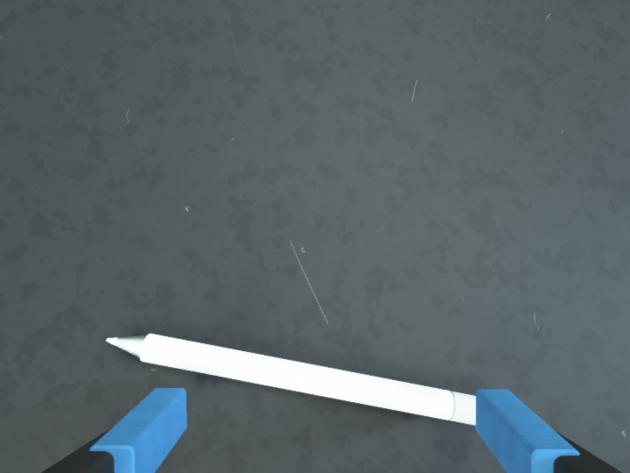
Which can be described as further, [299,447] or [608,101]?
[608,101]

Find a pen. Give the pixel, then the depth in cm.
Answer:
(300, 377), 14.2 cm

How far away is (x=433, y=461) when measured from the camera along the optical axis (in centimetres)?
14.6

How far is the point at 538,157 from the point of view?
177 mm

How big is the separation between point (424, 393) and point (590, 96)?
15.6 cm

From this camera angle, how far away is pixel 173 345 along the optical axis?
0.143 meters

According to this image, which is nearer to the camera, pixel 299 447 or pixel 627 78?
pixel 299 447

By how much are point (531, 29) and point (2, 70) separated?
0.805ft

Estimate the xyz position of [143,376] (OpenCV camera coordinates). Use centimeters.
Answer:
(-6.5, 5.2, 14.9)

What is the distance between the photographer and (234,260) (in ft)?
0.527

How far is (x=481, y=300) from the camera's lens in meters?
0.161

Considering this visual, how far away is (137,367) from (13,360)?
1.81 inches

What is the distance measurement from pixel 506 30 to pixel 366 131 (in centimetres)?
8.9

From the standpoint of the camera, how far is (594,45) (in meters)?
0.192

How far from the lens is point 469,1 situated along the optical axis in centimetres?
19.5

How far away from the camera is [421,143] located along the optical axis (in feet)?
0.578

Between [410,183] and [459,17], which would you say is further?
[459,17]

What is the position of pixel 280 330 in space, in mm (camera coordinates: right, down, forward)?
(-13, 37, 155)
